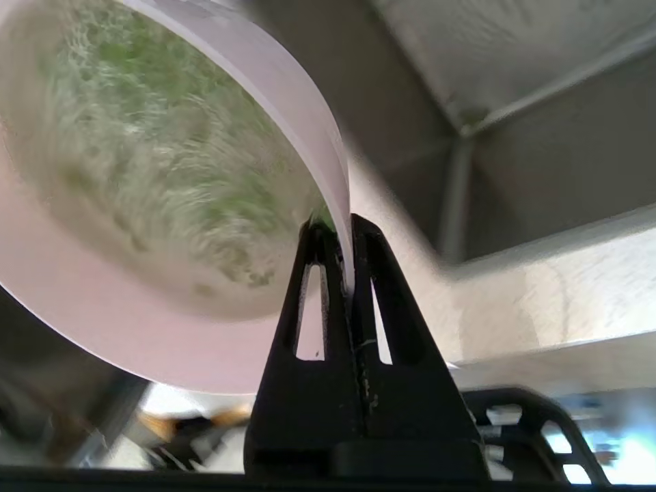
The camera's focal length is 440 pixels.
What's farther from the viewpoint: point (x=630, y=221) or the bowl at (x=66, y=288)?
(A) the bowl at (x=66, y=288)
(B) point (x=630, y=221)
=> B
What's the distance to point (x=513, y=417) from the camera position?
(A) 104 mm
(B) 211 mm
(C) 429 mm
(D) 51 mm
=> C
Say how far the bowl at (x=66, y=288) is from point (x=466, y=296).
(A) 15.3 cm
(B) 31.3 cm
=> B
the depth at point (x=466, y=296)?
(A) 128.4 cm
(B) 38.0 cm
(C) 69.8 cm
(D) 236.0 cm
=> B
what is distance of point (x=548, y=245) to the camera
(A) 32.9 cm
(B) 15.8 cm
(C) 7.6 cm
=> A
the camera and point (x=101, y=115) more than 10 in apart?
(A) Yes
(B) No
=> B
